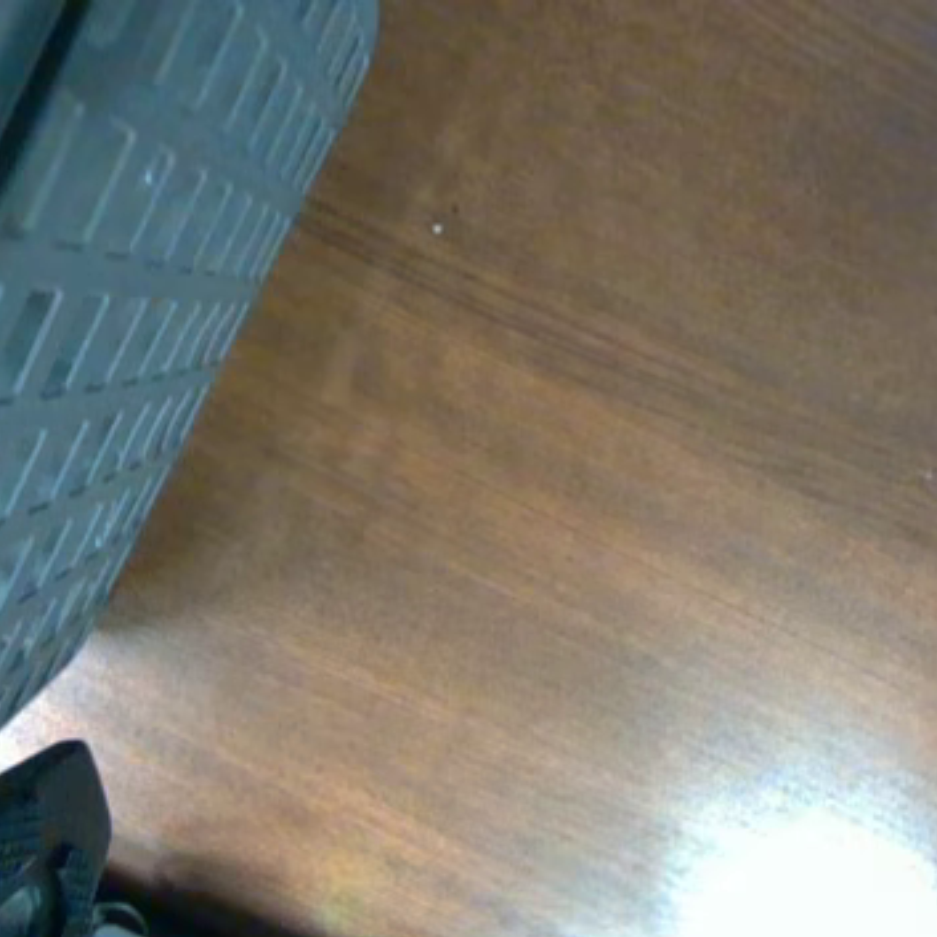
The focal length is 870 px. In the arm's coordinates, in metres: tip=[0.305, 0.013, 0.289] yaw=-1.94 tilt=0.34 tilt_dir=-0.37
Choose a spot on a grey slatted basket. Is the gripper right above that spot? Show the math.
Grey slatted basket: pixel (11, 359)
Where the gripper would land: (534, 480)
Offset right in the image ≈ -0.112 m
Offset up in the image ≈ 0.048 m
Image right, in the arm's axes = (cos(yaw), sin(yaw)) = (cos(-1.94), sin(-1.94)) = (-0.361, -0.933)
Image up, in the arm's axes = (-sin(yaw), cos(yaw)) = (0.933, -0.361)
Move = offset right · image right + offset up · image up = -0.112 · (-0.361, -0.933) + 0.048 · (0.933, -0.361) = (0.085, 0.087) m
Goal = tip + move = (0.305, 0.013) + (0.085, 0.087) = (0.390, 0.100) m
Distance to move = √(0.085² + 0.087²) = 0.122 m
Lined up (within 0.02 m)? 0.122 ≥ 0.02, so no
